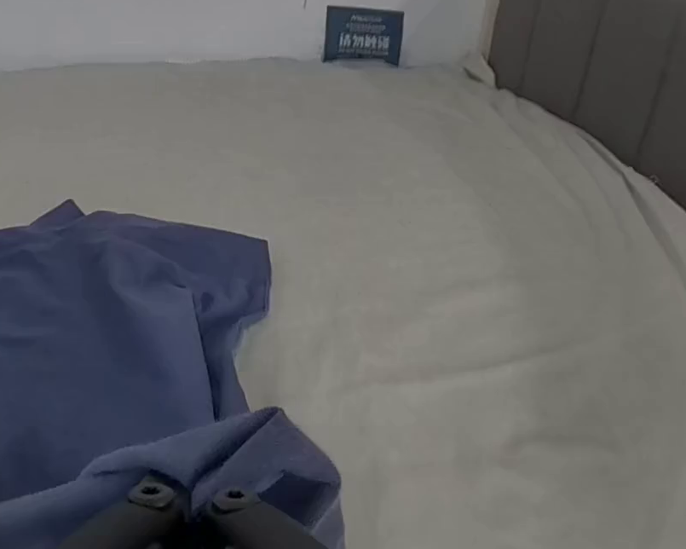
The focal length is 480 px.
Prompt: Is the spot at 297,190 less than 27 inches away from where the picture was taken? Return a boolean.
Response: true

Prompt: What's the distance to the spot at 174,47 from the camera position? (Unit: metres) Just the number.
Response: 0.886

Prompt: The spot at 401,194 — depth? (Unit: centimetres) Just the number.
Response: 51.6

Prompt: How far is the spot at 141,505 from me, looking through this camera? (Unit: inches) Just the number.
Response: 3.3

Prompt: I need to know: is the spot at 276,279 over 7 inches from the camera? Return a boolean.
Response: true

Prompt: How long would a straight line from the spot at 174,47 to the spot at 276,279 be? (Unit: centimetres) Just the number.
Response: 74.5

